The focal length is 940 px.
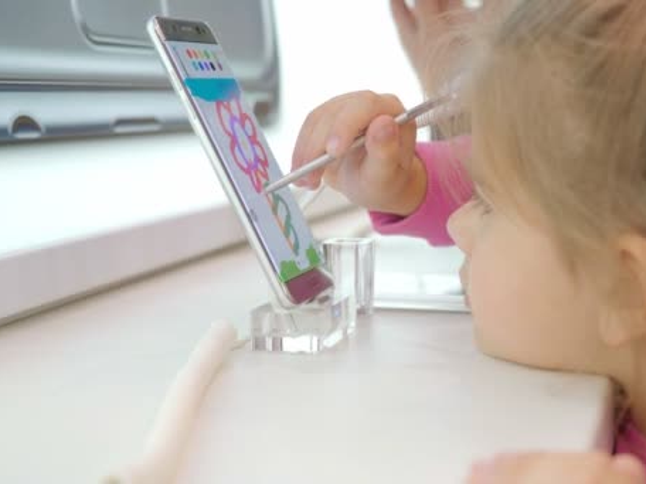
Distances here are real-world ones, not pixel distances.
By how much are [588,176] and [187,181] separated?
2.09ft

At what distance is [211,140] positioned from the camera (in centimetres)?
53

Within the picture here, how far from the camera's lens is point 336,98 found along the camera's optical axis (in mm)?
659

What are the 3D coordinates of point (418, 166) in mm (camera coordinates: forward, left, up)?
(786, -80, 63)

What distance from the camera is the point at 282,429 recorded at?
42 cm

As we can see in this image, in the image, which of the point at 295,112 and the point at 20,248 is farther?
the point at 295,112

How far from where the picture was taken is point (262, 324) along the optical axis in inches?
21.4

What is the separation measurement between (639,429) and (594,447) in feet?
0.41

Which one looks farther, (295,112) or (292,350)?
(295,112)

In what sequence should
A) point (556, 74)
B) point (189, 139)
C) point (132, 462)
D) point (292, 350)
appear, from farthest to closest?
point (189, 139) > point (292, 350) > point (556, 74) > point (132, 462)

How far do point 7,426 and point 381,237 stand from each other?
1.93 ft

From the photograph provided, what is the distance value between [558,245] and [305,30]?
901mm

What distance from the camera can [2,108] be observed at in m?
0.78

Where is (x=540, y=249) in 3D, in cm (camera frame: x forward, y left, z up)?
(49, -11, 0)

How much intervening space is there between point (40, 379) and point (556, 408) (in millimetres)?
266

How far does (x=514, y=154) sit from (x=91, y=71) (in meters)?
0.52

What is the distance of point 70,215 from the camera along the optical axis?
0.78m

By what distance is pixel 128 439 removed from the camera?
41 cm

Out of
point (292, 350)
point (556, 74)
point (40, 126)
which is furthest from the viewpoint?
point (40, 126)

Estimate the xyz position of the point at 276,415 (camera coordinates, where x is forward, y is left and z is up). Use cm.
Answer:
(44, 2, -8)

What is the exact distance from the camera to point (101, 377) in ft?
1.65

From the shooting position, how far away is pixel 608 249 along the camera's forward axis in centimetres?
44

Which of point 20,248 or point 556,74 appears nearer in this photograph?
point 556,74
